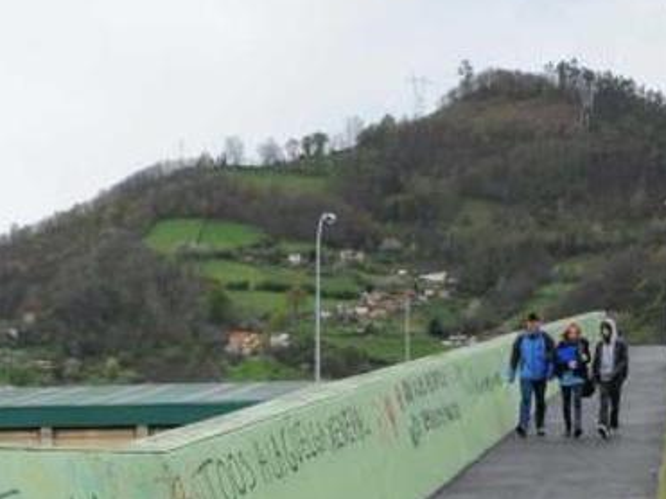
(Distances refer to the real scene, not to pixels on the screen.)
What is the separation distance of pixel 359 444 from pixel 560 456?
18.4ft

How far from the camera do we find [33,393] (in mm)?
49307

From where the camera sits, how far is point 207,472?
9102 millimetres

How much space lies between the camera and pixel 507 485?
15.6 meters

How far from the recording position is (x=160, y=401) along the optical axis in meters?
43.1

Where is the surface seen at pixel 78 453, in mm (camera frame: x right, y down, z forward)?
(-1297, 1037, 7231)

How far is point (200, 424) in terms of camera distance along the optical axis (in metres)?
10.7

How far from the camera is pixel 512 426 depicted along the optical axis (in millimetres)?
21813

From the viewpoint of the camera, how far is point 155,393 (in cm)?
4594

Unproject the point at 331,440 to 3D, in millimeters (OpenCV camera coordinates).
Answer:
(-16, 1618, 12094)

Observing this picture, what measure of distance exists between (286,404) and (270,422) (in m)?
1.02

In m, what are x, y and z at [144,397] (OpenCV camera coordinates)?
(-5.91, 4.64, 44.68)

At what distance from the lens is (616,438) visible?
19.8 metres

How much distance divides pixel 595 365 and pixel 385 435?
654 centimetres

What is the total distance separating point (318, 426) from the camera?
11.8m
